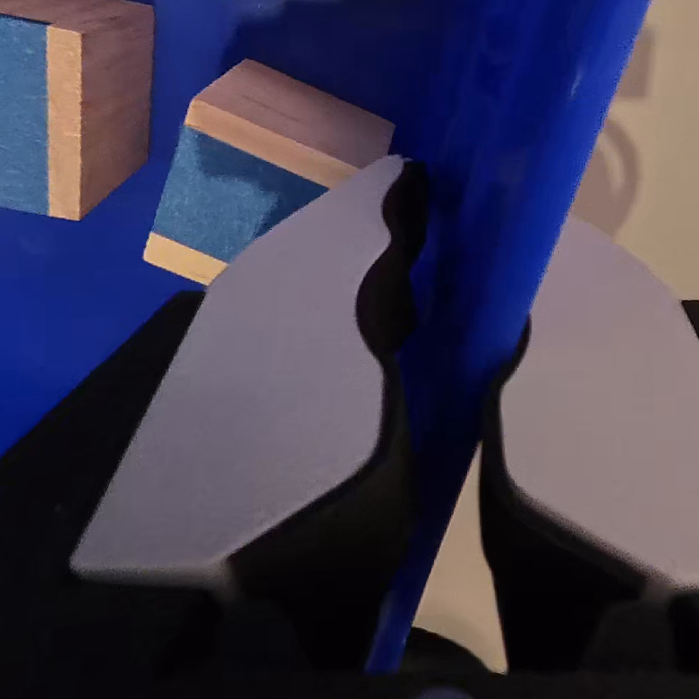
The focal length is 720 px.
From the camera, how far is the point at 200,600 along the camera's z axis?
6.8 cm

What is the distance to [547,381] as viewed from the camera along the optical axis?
0.08 m

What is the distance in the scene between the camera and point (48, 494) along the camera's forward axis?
7.6 cm

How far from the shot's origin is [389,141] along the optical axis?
151mm

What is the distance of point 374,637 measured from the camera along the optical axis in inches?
5.04

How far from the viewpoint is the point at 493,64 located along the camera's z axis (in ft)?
0.34

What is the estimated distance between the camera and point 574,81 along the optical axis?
71mm
